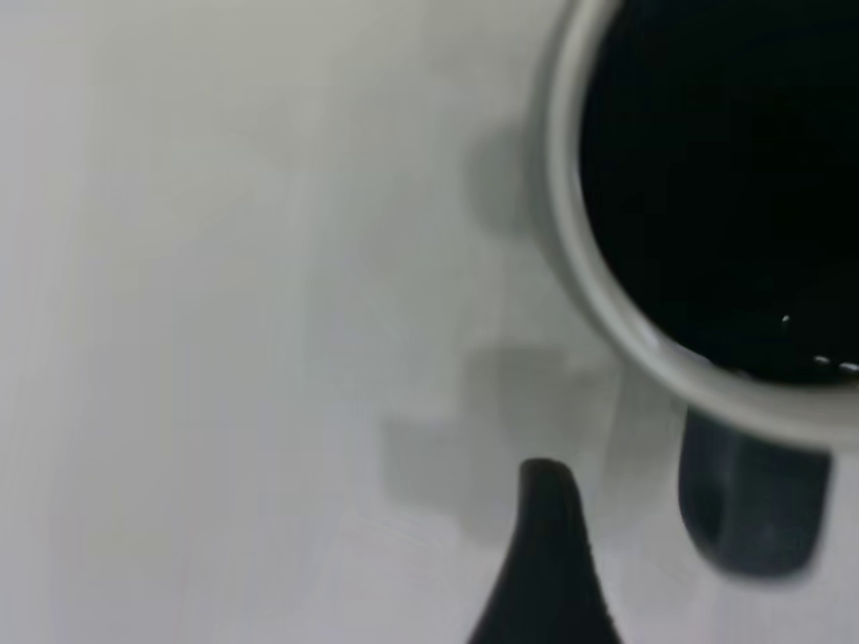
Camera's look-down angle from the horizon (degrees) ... 76°
